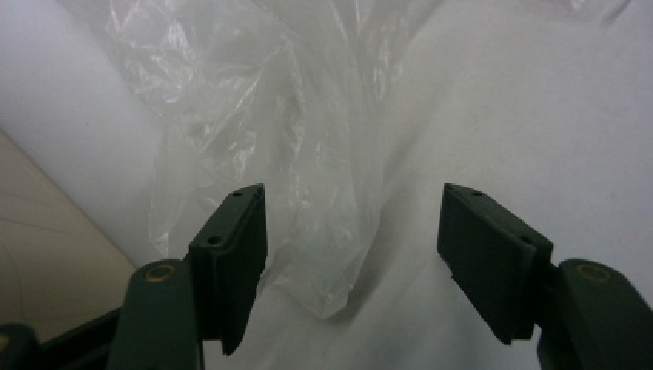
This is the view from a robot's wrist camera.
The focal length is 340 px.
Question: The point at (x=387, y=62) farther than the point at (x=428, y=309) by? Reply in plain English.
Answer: Compared with the point at (x=428, y=309), the point at (x=387, y=62) is farther from the lens by 0.028 m.

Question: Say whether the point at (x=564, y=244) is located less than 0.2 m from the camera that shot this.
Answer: yes

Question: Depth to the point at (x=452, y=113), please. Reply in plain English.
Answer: The photo places the point at (x=452, y=113) at a depth of 0.134 m.

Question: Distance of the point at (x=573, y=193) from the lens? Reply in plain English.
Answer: The photo places the point at (x=573, y=193) at a depth of 0.120 m.

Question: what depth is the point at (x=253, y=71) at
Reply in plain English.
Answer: From the lens, the point at (x=253, y=71) is about 0.152 m away.

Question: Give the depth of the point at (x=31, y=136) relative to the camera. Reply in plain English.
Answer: Looking through the camera, the point at (x=31, y=136) is about 0.158 m away.

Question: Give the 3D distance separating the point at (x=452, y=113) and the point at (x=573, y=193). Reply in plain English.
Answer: The vector from the point at (x=452, y=113) to the point at (x=573, y=193) has a length of 0.052 m.

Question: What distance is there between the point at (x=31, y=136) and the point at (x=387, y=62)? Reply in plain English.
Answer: The distance separating the point at (x=31, y=136) and the point at (x=387, y=62) is roughly 0.170 m.

